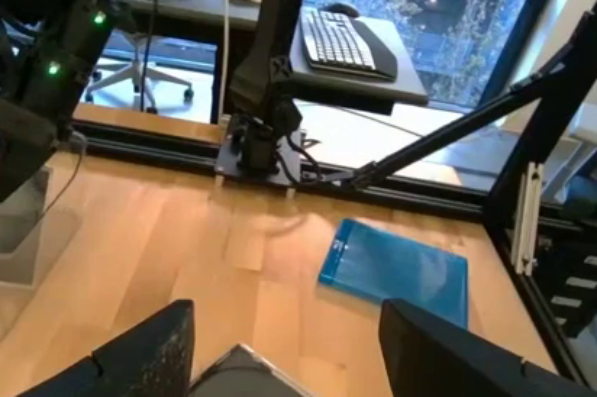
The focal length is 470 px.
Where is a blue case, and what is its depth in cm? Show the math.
Location: (383, 265)
Edges: (329, 249), (467, 295)
Size in pixels = √((467 − 329)² + (295 − 249)²) = 145 px
True size ≈ 17.3 cm
Depth = focal length × true size ÷ size in pixels = 470 × 17.3 ÷ 145 = 56.1 cm
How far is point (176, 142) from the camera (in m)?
0.761
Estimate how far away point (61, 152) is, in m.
0.714
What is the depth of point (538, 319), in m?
0.556
